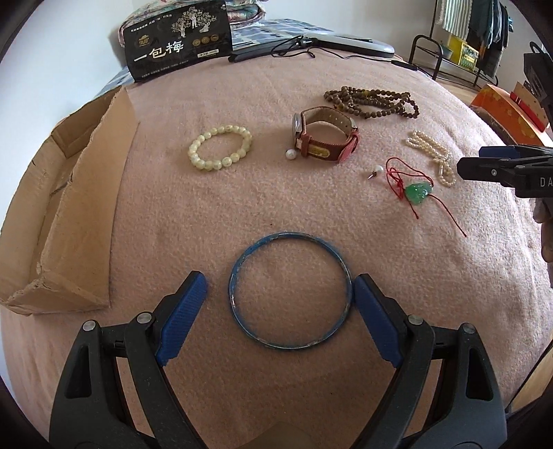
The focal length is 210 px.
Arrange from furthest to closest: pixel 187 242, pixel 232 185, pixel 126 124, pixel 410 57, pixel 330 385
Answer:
pixel 410 57, pixel 126 124, pixel 232 185, pixel 187 242, pixel 330 385

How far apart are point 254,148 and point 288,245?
0.092 metres

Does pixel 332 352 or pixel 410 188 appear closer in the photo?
pixel 332 352

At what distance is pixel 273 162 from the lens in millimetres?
164

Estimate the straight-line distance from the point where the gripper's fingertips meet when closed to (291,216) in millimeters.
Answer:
38

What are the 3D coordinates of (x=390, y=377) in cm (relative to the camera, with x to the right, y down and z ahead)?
(6.3, 8.9, 8.1)

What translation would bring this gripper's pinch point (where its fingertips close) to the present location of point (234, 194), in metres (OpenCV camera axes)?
(-0.030, -0.051, 0.018)

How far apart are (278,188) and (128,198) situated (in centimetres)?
13.1

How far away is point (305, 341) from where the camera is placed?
0.321 feet

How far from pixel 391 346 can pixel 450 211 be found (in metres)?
0.136

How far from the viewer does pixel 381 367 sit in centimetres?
8.5

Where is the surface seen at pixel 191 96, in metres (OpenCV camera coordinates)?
(-0.121, -0.171, 0.248)

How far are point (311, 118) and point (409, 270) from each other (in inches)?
5.93

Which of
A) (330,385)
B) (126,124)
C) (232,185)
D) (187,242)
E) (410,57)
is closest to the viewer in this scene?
(330,385)

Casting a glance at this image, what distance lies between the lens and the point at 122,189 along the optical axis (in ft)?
0.525

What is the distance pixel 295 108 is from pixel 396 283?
19.5cm

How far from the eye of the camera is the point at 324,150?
0.155m

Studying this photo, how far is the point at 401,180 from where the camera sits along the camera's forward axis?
0.486ft

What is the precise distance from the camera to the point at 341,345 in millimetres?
95

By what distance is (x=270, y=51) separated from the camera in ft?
1.108

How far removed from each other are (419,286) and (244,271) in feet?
0.360

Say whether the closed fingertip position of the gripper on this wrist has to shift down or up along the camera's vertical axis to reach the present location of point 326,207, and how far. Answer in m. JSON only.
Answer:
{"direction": "up", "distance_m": 0.042}

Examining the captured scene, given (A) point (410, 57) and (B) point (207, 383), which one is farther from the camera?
(A) point (410, 57)

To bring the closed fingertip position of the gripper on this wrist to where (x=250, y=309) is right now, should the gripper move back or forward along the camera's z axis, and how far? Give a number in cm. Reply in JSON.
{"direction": "back", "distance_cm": 2.2}

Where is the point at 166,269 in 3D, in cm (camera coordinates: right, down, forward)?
(-7.1, 3.3, 12.1)

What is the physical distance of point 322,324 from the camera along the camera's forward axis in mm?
102

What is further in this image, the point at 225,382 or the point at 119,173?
the point at 119,173
